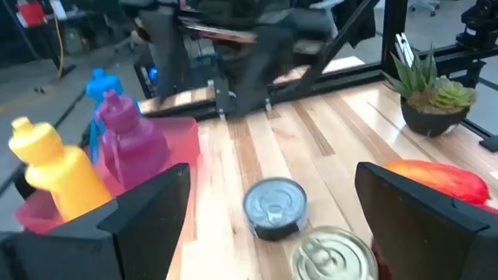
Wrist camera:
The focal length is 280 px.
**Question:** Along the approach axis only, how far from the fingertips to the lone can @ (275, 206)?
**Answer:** 21.3 cm forward.

